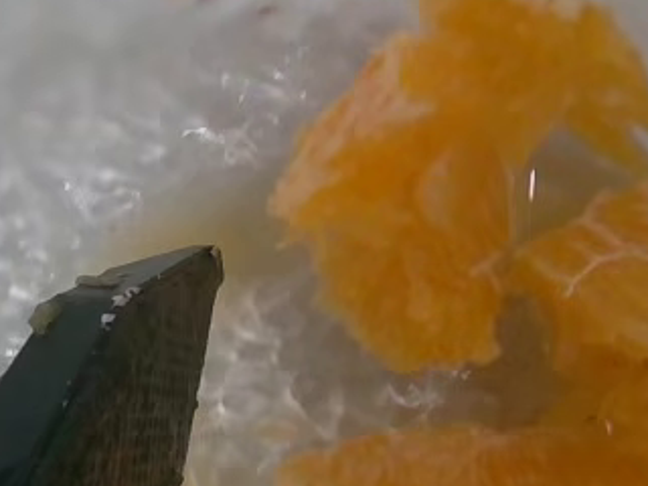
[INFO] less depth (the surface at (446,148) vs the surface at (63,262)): surface at (446,148)
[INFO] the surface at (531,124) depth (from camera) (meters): 0.10
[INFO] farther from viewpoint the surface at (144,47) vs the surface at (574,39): surface at (144,47)
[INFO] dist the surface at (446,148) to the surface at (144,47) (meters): 0.06
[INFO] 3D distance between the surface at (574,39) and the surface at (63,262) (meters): 0.08
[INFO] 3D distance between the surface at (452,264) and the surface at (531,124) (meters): 0.02
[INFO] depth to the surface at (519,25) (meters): 0.10
